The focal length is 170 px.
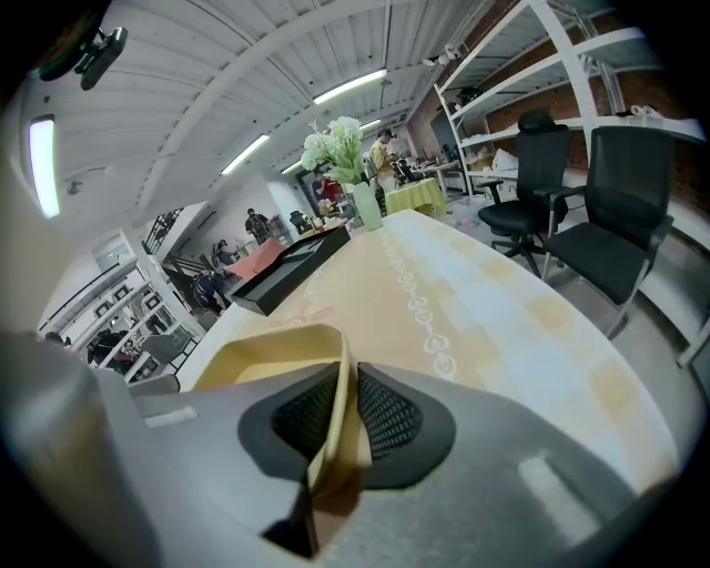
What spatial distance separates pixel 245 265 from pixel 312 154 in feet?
4.741

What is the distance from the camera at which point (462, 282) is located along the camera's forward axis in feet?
0.507

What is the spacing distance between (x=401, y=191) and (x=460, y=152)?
56.70 inches

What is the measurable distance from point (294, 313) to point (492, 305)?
0.245m

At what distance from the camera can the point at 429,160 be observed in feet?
12.391

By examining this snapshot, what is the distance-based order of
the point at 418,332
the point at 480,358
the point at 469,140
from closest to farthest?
1. the point at 480,358
2. the point at 418,332
3. the point at 469,140

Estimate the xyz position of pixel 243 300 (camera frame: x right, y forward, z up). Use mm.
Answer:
(-220, 308, -42)

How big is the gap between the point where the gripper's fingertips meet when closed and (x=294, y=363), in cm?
6.5

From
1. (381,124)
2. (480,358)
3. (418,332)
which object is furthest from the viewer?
(381,124)

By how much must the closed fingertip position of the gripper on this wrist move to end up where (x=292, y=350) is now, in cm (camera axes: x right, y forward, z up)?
(-4.6, 3.4, -1.0)

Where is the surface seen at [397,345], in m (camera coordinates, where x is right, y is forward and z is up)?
(0.038, 0.132, -0.055)

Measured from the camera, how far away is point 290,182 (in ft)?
16.992

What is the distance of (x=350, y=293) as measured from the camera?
228mm

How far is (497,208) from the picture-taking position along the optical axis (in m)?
0.960

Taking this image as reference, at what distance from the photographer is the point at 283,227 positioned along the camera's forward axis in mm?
4890

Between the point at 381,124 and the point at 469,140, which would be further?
the point at 381,124

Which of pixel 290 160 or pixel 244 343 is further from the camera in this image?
pixel 290 160

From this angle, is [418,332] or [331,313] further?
[331,313]

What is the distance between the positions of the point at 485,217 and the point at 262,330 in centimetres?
139.2

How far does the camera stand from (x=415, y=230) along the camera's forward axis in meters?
0.317

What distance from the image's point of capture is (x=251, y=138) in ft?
7.939

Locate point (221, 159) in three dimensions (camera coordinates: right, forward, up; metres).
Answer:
(-2.647, 2.464, 2.455)

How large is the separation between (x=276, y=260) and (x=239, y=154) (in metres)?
3.263

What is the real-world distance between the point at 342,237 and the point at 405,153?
5.876 m

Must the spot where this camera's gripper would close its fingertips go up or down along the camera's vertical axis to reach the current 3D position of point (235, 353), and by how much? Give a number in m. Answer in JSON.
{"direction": "down", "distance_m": 0.023}

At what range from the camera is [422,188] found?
1457mm

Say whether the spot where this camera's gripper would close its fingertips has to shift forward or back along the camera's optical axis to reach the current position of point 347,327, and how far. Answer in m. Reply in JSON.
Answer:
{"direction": "forward", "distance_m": 0.068}
